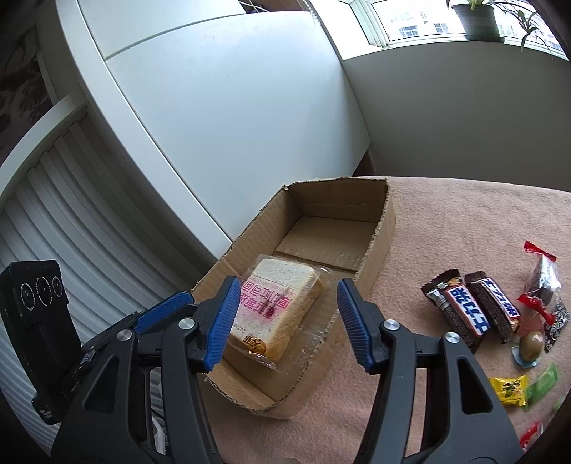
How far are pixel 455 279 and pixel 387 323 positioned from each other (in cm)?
13.5

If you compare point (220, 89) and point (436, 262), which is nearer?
point (436, 262)

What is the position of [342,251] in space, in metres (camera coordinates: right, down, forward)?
(0.068, 0.031, 0.262)

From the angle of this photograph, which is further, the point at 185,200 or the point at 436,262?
the point at 185,200

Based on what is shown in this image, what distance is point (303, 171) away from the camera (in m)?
0.46

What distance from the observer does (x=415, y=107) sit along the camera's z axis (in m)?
0.52

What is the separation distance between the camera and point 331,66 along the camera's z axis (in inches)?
20.33

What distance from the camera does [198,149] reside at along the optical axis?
28.8 centimetres

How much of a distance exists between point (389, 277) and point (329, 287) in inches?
2.61

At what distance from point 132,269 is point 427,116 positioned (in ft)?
2.82

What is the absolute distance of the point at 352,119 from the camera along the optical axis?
0.61 m

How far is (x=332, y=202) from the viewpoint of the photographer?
29.8cm

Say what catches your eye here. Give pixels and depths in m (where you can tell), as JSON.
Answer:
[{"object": "yellow candy", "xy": [509, 389]}, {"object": "open cardboard box", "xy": [384, 228], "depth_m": 0.194}, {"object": "brown egg-shaped sweet", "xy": [532, 346]}, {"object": "green packet", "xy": [542, 382]}]

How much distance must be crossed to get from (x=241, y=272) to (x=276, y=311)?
3.99 inches

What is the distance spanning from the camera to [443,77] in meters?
0.39

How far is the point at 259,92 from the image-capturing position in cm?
35.4

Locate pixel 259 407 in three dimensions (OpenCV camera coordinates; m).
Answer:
(-0.019, 0.127, 0.113)

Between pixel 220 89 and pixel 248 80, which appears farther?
pixel 248 80
